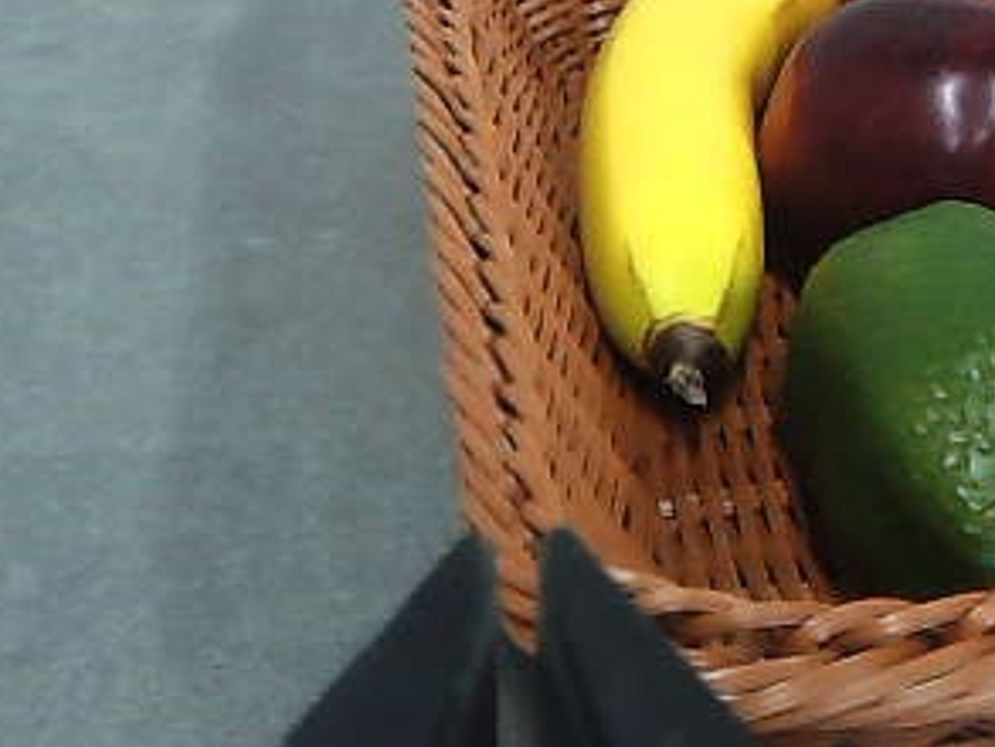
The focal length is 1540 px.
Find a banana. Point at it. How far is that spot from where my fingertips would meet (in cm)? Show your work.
Where the fingertips would meet: at (530, 578), depth ≈ 12.3 cm
Banana: at (684, 69), depth ≈ 34.0 cm
Ahead = object depth − fingertip depth = 34.0 − 12.3 = 21.7 cm
Right of the fingertips ≈ 3.6 cm
Down from the fingertips ≈ -6.0 cm
Total distance = √(ahead² + right² + down²) = √(21.7² + 3.6² + (-6.0)²) = 22.8 cm
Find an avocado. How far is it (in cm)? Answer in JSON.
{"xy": [979, 436], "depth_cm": 22.7}
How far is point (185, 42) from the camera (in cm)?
47.6
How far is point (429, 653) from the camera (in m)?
0.100
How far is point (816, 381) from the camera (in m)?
0.258
